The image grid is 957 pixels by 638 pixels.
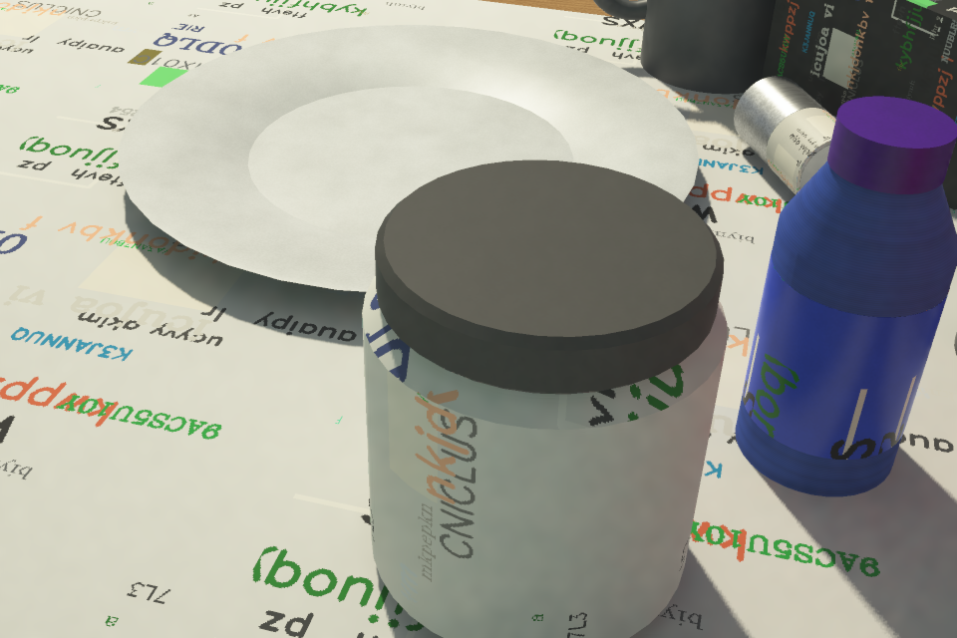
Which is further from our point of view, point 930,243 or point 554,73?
point 554,73

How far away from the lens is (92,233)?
449 millimetres

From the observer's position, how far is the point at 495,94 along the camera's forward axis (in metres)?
0.55

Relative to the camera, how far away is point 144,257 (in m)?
0.44

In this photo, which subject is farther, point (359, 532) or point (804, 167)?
point (804, 167)

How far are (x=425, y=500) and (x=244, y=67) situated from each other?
0.34 m

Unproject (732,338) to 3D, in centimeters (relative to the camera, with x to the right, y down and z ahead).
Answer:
(8.9, 0.7, 40.4)

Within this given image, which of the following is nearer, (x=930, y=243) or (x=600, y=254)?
(x=600, y=254)

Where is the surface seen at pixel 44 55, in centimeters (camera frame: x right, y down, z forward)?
(-22.0, -13.4, 58.6)

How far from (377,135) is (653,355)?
0.30m

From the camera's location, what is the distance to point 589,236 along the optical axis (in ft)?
0.86

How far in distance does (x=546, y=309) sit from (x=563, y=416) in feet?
0.07

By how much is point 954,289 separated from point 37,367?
12.97 inches

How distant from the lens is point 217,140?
497 millimetres

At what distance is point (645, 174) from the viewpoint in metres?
0.47

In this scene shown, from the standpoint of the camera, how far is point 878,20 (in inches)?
19.11

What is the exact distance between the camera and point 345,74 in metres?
0.56
